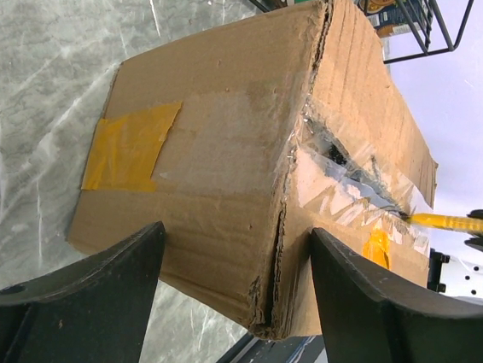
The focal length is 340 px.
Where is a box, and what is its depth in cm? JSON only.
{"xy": [215, 155], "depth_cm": 14.7}
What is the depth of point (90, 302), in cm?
8.2
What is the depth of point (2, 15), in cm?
19.9
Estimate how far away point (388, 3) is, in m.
0.522
